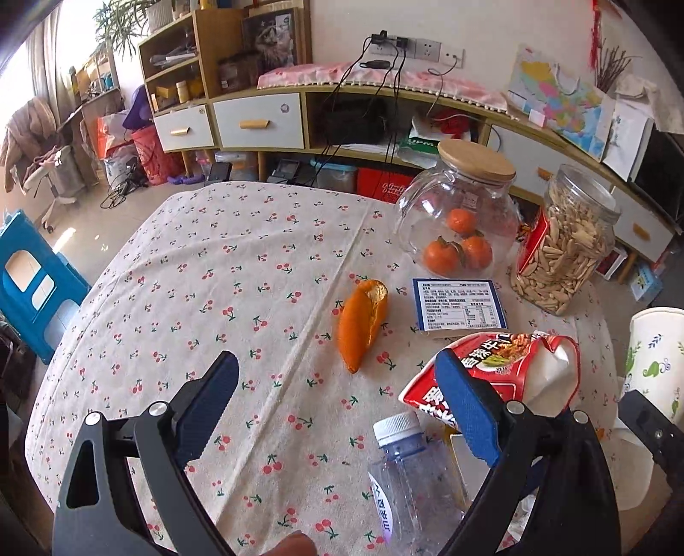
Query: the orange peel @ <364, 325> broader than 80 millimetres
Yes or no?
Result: No
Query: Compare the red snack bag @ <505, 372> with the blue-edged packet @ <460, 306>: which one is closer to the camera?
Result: The red snack bag
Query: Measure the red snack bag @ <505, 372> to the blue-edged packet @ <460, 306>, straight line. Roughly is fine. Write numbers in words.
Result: One hundred sixteen millimetres
